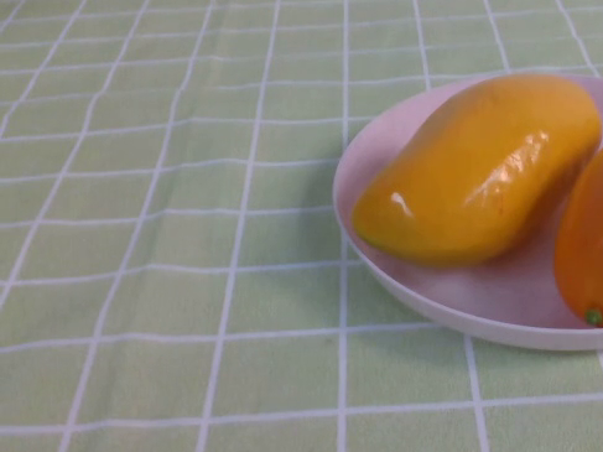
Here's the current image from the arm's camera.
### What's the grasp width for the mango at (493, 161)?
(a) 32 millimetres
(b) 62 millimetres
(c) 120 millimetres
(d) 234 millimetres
b

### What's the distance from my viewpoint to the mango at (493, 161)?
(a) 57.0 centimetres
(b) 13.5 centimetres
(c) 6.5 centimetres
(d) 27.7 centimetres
d

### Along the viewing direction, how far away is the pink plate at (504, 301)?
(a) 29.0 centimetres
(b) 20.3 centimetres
a

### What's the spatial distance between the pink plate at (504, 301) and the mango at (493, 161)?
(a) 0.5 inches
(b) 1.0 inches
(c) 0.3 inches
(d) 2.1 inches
d

